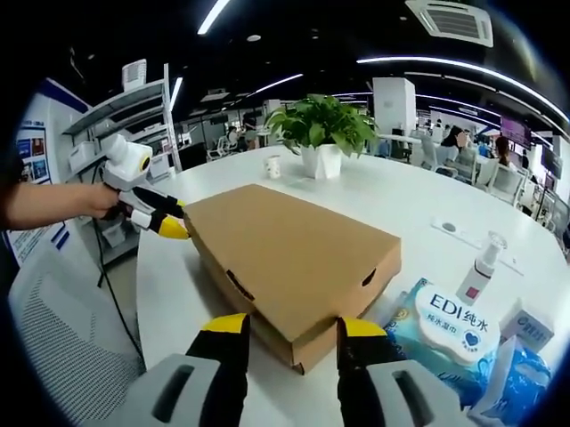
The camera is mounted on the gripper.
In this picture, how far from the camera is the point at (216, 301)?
Roughly 23.8 centimeters

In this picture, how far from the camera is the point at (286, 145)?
Roughly 67.7 centimeters

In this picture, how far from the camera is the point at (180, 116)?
Roughly 451.9 centimeters

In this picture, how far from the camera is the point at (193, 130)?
Roughly 490.1 centimeters

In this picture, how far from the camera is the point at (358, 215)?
Roughly 41.1 centimeters

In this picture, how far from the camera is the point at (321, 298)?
Roughly 11.0 centimeters

